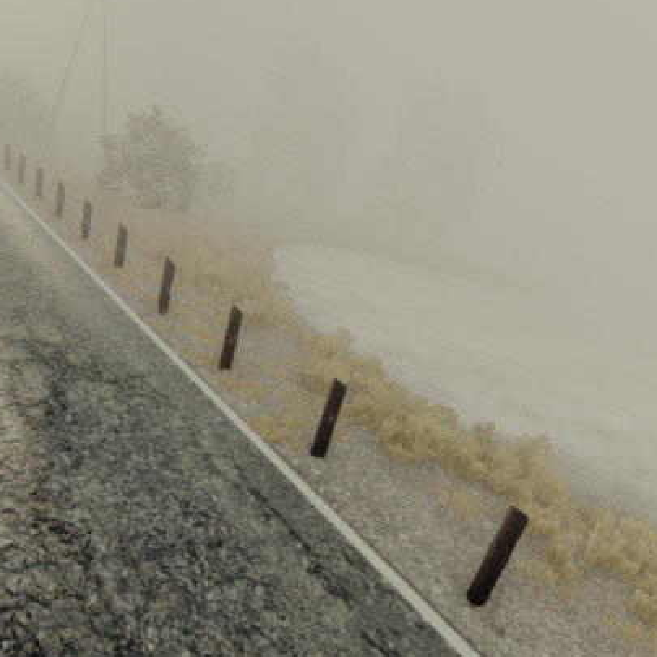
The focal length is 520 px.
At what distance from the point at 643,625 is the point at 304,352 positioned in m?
6.99

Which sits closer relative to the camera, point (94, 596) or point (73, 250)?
point (94, 596)

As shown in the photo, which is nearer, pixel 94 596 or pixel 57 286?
pixel 94 596

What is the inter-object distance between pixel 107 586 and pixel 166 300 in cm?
722

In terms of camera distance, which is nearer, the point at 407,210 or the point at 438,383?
the point at 438,383

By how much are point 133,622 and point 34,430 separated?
2434mm

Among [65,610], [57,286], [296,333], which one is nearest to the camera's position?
[65,610]

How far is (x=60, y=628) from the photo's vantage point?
287cm

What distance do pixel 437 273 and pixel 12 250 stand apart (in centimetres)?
3072

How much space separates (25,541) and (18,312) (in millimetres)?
4863

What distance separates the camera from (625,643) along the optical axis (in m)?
4.52

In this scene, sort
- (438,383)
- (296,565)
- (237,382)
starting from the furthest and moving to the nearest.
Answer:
(438,383)
(237,382)
(296,565)

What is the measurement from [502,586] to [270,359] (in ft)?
18.6

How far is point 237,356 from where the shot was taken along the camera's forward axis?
9044 mm

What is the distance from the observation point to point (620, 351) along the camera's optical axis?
95.3ft

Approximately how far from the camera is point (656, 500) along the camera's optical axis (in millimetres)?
8863

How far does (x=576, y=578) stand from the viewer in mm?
5347

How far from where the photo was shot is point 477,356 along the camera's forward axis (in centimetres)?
1648

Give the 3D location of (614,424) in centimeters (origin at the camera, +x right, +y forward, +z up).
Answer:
(757, 1340, -257)

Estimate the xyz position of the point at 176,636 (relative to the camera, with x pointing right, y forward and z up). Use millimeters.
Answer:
(-963, 3037, -1942)

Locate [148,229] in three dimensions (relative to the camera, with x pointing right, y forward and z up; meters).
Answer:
(-5.78, 17.47, 3.05)

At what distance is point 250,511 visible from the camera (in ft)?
15.0
